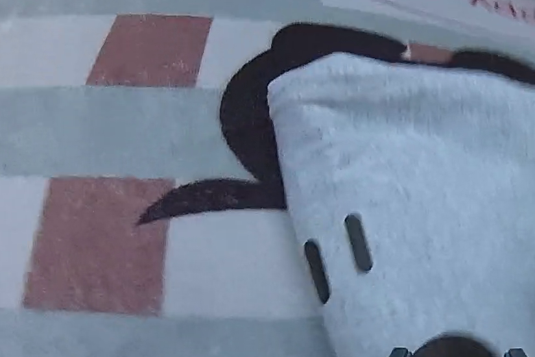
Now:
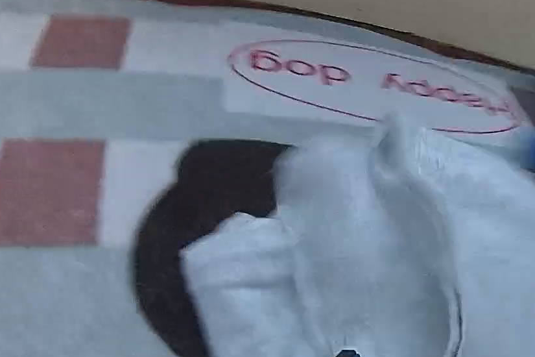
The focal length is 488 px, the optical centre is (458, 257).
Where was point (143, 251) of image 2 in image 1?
[235, 94]
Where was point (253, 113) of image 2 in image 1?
[347, 9]
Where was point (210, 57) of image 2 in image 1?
out of view
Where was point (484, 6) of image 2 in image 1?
out of view
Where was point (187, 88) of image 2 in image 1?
out of view
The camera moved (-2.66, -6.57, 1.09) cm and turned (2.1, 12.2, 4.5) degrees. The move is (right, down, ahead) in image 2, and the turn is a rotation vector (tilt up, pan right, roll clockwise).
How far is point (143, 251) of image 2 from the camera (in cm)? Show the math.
Same point in image 1: (235, 94)
Lens distortion: too large to triangulate
Depth by eye ≈ 19.5 cm
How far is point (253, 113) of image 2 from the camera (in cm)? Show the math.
Same point in image 1: (347, 9)
Lens distortion: too large to triangulate
Depth by eye ≈ 28.2 cm
